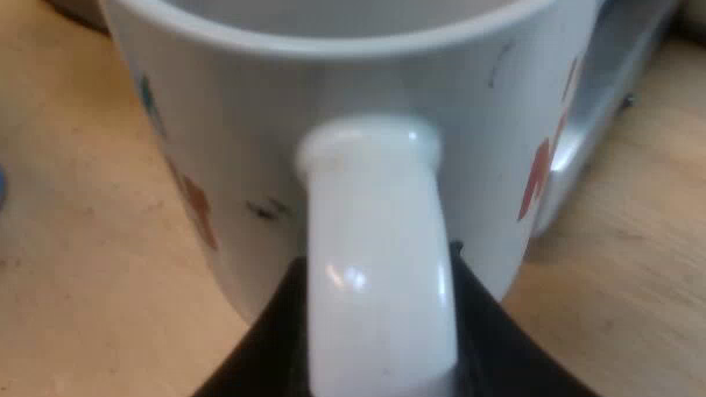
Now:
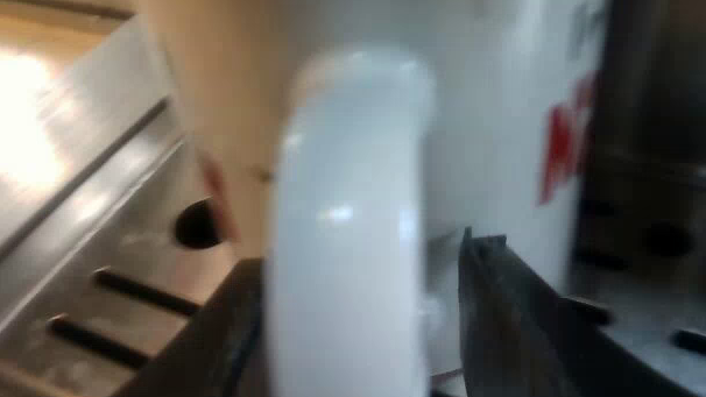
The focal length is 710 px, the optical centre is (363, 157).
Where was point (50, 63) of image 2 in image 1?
out of view
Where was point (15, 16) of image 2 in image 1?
out of view
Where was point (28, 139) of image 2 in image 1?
out of view
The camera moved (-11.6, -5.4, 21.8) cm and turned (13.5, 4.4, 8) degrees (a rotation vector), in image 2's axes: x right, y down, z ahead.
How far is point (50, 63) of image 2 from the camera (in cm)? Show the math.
In image 1: out of view, so can't triangulate
Depth by eye ≈ 36.0 cm
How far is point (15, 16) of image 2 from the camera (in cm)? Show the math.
In image 1: out of view, so can't triangulate
Depth by eye ≈ 40.5 cm
